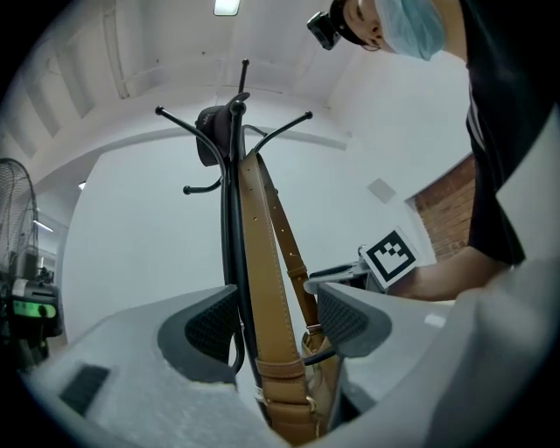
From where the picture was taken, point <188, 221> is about 540 mm away.
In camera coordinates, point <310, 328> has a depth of 237 mm.
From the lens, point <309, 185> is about 824 mm away.
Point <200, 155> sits 276 mm from the camera.
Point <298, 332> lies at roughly 462 mm from the camera.
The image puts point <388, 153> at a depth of 905 mm.
